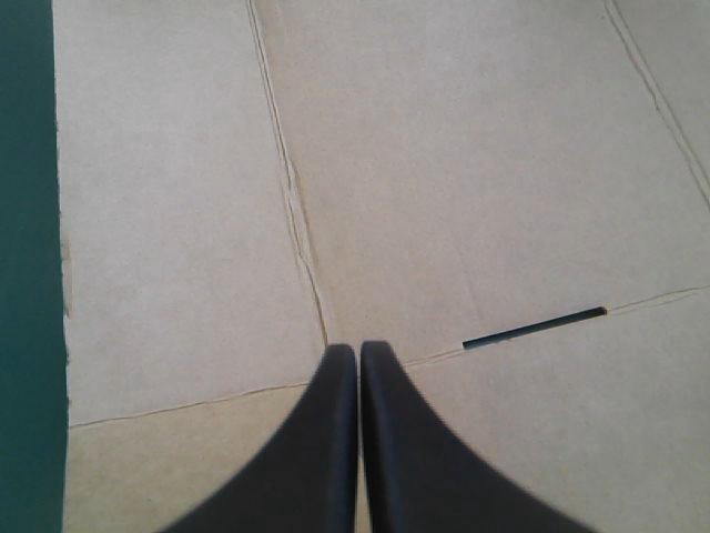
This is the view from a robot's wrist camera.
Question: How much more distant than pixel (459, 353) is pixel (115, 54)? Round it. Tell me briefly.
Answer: About 4 in.

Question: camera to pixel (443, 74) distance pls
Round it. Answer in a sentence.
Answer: It's about 11 in away.

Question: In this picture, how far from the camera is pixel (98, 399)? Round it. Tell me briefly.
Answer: 9 in from the camera.

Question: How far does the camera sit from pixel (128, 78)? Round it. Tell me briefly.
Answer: About 12 in from the camera.

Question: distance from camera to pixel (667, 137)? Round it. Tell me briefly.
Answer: Somewhere near 10 in.

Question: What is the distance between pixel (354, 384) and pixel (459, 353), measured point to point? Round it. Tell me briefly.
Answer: Estimated: 6 in.

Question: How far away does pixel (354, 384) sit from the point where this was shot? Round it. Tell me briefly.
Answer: About 4 in.

